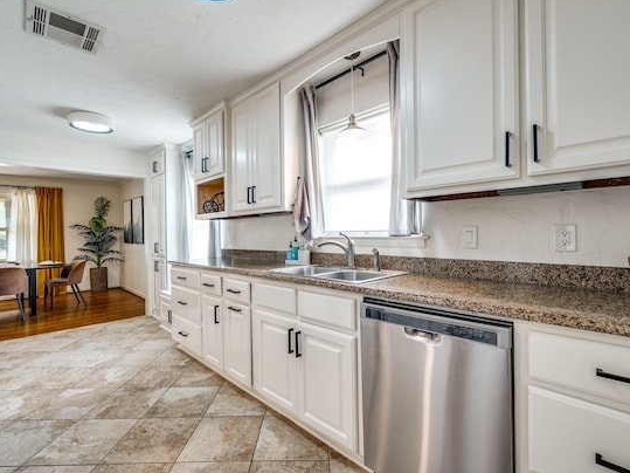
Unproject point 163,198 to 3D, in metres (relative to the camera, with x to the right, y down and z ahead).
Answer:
(-2.12, -0.53, 4.36)

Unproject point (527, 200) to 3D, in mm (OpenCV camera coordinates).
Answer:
(1012, -169, 1504)

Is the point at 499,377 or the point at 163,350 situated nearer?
the point at 499,377

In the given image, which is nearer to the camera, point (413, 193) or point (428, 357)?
point (428, 357)

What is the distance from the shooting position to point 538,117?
121 cm

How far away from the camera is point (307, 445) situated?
1758mm

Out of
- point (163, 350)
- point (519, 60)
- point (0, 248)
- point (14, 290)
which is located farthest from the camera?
point (0, 248)

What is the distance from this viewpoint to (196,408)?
216 cm

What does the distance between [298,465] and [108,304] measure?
5.23 m

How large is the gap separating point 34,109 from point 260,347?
129 inches

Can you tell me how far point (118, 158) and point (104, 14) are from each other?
315 cm

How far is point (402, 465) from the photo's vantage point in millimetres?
1350

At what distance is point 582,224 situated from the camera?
1.36 m

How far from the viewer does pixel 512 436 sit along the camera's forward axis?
105 centimetres

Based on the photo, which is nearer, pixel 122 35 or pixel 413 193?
pixel 413 193

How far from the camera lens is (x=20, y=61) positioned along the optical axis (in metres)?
2.25

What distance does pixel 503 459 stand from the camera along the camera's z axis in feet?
3.50

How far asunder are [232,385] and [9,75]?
298cm

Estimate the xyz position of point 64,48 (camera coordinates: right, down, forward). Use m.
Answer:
(-1.69, -1.27, 2.11)

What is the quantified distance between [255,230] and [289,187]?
36.8 inches

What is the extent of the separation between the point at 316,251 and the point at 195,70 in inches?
66.4

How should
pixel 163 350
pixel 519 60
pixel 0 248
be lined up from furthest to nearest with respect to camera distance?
1. pixel 0 248
2. pixel 163 350
3. pixel 519 60

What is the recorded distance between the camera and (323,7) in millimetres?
1769
